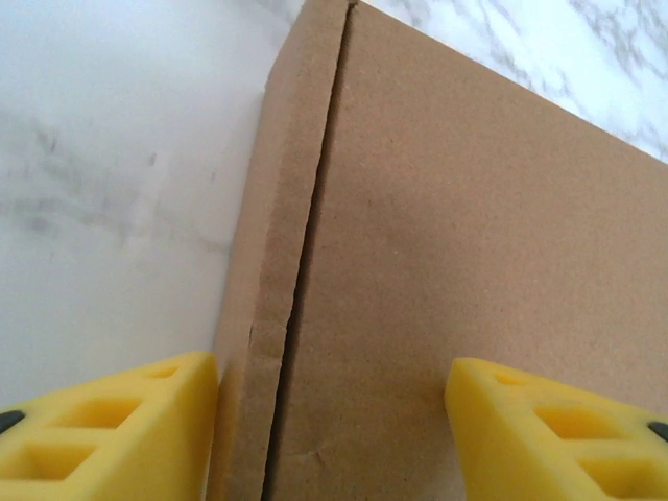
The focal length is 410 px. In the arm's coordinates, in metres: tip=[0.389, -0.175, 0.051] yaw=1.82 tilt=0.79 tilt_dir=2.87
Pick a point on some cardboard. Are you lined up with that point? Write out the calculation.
Cardboard: at (436, 216)
Where the gripper would land if lowered straight down: (336, 376)
Gap right in the image: about 0.022 m
Gap up in the image: about 0.039 m
Image right, in the arm's axes = (cos(yaw), sin(yaw)) = (cos(1.82), sin(1.82)) = (-0.247, 0.969)
Image up, in the arm's axes = (-sin(yaw), cos(yaw)) = (-0.969, -0.247)
Move = gap right * image right + gap up * image up = 0.022 * (-0.247, 0.969) + 0.039 * (-0.969, -0.247) = (-0.043, 0.012) m
New position = tip + move = (0.389, -0.175) + (-0.043, 0.012) = (0.346, -0.163) m
Length of the move = sqrt((-0.043)^2 + 0.012^2) = 0.045 m
Lined up (within 0.02 m)? 0.045 >= 0.02, so no
